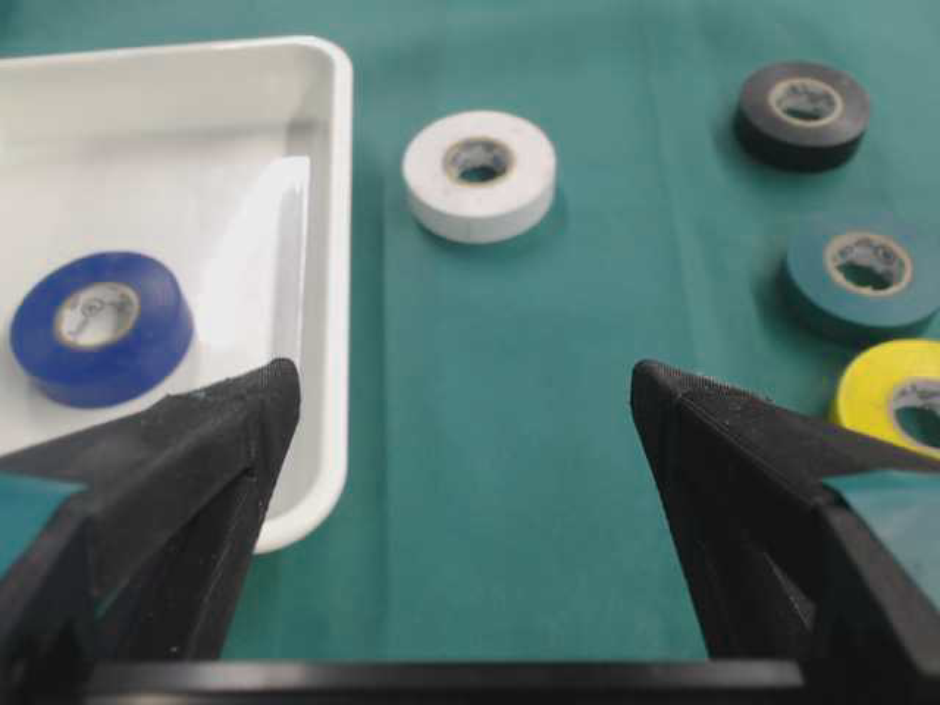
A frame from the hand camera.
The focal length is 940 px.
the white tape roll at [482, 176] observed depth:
48.9 centimetres
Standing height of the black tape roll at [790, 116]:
1.9 centimetres
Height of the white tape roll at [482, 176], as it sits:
1.9 centimetres
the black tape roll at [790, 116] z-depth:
49.0 centimetres
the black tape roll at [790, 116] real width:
6.5 centimetres
